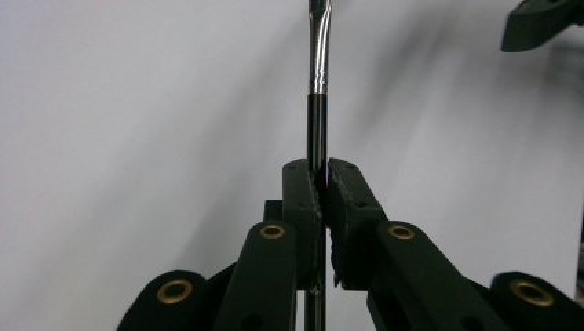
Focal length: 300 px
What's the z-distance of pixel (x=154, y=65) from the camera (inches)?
8.4 inches
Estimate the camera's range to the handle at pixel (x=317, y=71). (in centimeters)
10.1 centimeters
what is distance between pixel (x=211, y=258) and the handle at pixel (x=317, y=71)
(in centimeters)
12.1 centimeters
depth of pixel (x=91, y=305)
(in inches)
6.1 inches
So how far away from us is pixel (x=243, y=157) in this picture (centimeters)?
19.2 centimeters
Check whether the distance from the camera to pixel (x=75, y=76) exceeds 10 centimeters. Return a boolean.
true
